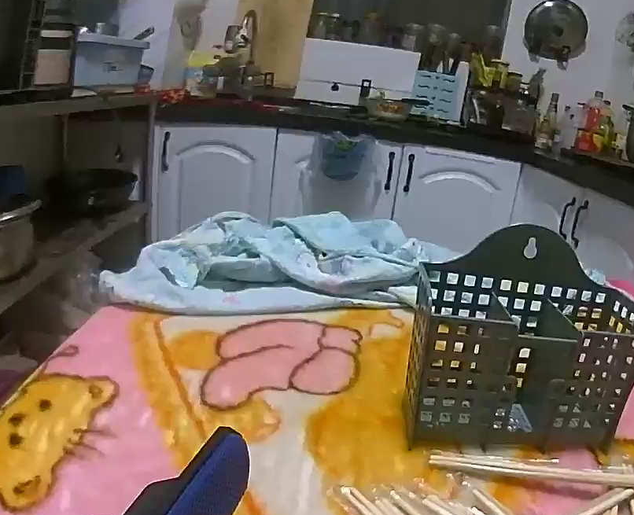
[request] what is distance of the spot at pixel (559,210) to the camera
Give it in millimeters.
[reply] Roughly 1228mm.
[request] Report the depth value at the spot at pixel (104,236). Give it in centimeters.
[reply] Roughly 127.6cm.
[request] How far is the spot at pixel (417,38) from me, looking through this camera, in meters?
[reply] Roughly 1.960m from the viewpoint.
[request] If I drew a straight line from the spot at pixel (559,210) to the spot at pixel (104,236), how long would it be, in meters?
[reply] Straight line: 1.276m.
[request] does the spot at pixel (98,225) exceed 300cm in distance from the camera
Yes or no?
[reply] no
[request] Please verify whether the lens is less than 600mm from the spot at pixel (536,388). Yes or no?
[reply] yes
